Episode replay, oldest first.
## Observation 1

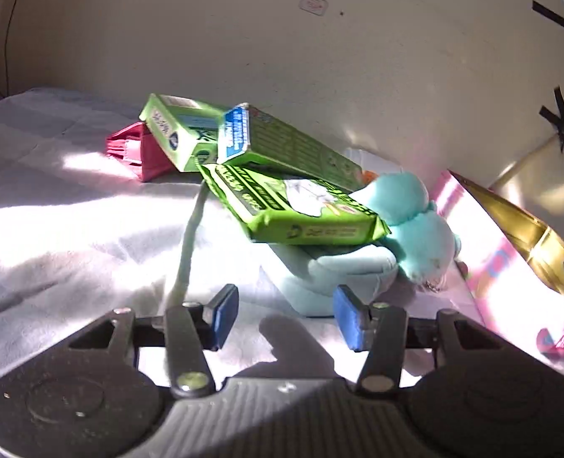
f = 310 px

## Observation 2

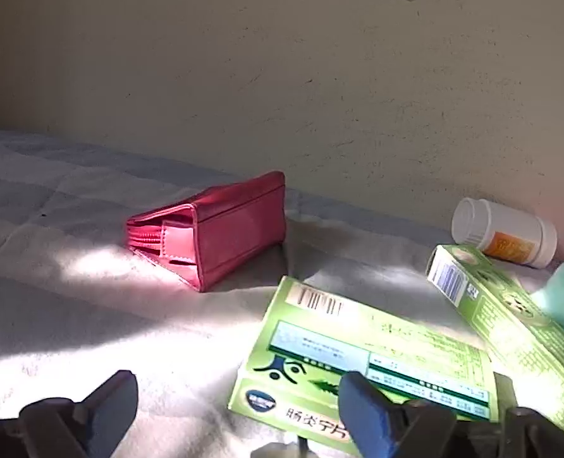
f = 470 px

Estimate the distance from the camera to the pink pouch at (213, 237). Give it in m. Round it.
0.28
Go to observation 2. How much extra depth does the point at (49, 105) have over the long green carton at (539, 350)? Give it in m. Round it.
0.19
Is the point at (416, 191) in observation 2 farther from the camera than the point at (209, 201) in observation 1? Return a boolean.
True
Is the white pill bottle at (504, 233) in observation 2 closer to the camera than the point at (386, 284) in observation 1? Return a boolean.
False
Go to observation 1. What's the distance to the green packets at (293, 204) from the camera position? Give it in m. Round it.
0.19
